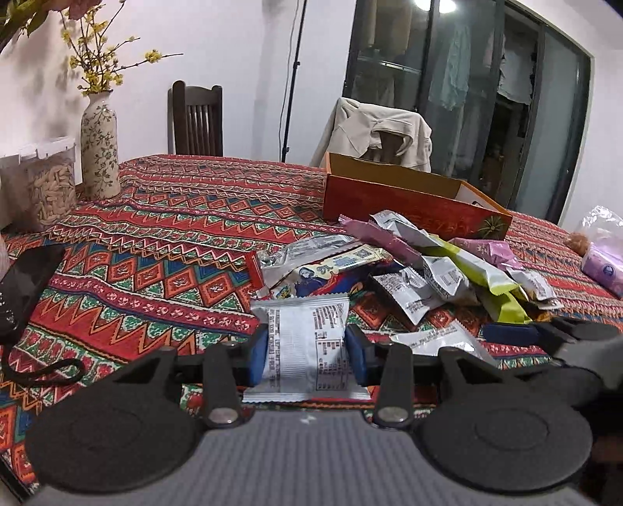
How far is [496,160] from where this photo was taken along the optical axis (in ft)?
10.089

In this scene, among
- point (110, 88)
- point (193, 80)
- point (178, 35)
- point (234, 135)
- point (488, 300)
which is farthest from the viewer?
point (234, 135)

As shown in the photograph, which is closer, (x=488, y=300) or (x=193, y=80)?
(x=488, y=300)

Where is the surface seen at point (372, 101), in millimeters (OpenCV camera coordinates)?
(476, -1190, 1915)

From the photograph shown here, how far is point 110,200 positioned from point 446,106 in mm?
2623

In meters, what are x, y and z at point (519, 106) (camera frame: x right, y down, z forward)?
(2.274, -1.658, 2.199)

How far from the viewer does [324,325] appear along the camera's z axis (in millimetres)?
135

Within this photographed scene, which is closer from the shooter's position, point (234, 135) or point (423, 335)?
point (423, 335)

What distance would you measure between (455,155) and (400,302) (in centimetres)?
255.0

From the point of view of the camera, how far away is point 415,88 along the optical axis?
5.954 feet

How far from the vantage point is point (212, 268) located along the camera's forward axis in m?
0.276

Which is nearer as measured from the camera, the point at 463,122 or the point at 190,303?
the point at 190,303

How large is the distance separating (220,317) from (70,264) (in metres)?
0.191

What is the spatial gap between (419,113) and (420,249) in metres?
1.914

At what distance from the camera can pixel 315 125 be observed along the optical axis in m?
1.792

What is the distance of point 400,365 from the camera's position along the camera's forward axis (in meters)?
0.085

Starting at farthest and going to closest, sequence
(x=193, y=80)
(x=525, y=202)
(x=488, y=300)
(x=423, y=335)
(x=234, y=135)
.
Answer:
1. (x=525, y=202)
2. (x=234, y=135)
3. (x=193, y=80)
4. (x=488, y=300)
5. (x=423, y=335)

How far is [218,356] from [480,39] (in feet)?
9.210

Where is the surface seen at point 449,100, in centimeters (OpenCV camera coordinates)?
(123.8, -140.8, 207.2)

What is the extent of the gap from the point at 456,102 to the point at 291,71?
1.539 metres

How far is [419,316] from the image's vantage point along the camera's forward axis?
0.232 meters

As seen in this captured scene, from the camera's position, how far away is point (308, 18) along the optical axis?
1.410m

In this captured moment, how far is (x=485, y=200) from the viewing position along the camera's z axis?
484 mm
